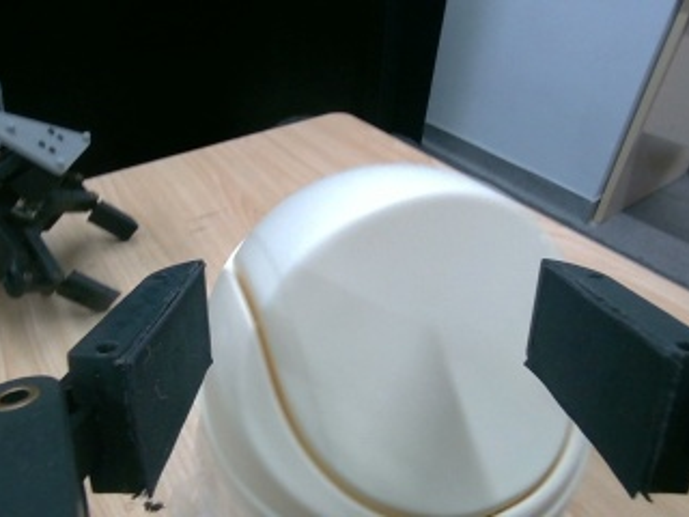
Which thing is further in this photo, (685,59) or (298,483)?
(685,59)

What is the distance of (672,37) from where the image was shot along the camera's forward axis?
1.17 meters

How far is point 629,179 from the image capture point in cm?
146.9

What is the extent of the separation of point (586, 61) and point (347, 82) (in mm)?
680

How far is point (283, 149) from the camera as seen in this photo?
59.2 centimetres

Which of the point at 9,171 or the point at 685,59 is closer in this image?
the point at 9,171

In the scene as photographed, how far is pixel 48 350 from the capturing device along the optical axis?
1.097 feet

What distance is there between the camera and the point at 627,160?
4.555 feet

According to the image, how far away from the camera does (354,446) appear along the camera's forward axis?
120 mm

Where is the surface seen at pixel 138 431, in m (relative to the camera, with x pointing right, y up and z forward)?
(-0.030, -0.025, 0.066)

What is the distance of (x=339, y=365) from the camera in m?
0.12

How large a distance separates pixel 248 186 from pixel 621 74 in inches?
48.15

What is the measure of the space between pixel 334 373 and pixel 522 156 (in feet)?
5.49

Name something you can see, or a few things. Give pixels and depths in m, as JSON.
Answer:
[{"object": "dome", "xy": [392, 345], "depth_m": 0.123}]

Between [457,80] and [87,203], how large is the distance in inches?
62.28

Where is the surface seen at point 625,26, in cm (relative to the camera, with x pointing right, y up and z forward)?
(73.1, 60.3, 123.0)

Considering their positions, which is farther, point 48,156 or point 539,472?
point 48,156

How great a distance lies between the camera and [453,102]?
177.6cm
